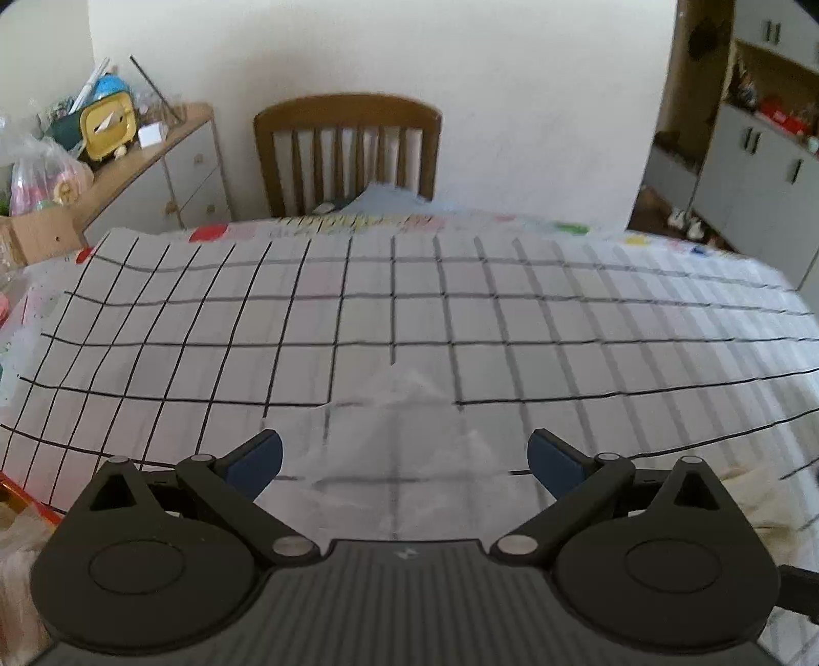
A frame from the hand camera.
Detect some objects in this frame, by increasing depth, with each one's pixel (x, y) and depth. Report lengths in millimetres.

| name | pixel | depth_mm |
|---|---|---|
| clear plastic bag | [394, 458] | 190 |
| checkered tablecloth | [155, 352] | 240 |
| white cabinet | [147, 205] | 530 |
| small white box | [154, 133] | 572 |
| wooden drawer cabinet | [177, 183] | 636 |
| wooden chair | [347, 117] | 757 |
| white shoe | [695, 232] | 1838 |

